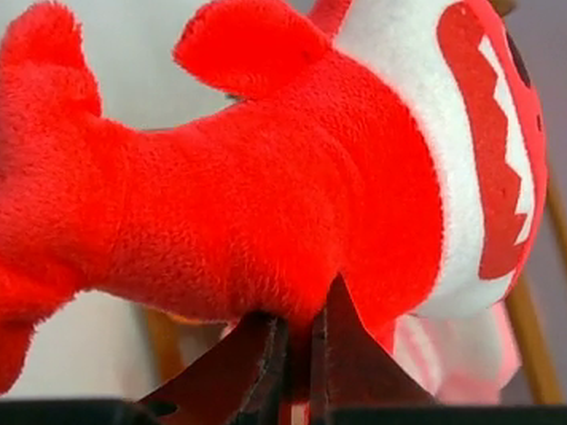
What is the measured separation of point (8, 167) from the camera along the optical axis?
0.345ft

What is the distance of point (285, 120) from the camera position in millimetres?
134

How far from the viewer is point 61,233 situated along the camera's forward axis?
10.3cm

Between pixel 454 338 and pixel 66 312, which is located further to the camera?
pixel 66 312

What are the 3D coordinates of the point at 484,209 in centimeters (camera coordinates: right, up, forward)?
(5.2, 0.1, 16.0)

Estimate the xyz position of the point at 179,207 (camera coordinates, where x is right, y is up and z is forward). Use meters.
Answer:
(-0.018, 0.001, 0.113)

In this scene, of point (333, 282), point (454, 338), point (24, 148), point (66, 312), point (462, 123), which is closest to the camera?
point (24, 148)

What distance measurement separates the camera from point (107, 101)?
56.1 centimetres

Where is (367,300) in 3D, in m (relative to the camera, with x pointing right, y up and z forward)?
(0.019, -0.020, 0.143)

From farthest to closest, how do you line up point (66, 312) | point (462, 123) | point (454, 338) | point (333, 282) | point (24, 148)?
point (66, 312), point (454, 338), point (462, 123), point (333, 282), point (24, 148)

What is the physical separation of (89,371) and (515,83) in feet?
1.370

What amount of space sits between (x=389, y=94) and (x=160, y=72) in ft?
1.616

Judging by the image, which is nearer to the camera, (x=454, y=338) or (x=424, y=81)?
(x=424, y=81)

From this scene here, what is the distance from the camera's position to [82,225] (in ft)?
0.344

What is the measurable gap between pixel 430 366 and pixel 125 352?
0.248m

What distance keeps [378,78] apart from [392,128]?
1.3 centimetres

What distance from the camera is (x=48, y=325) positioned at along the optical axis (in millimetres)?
482

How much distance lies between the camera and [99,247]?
0.352ft

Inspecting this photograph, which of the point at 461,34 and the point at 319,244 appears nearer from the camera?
the point at 319,244

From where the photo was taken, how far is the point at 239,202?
117 mm

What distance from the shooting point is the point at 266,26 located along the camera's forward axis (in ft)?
0.452

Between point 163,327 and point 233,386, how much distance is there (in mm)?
455

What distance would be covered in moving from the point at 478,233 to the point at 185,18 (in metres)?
0.540
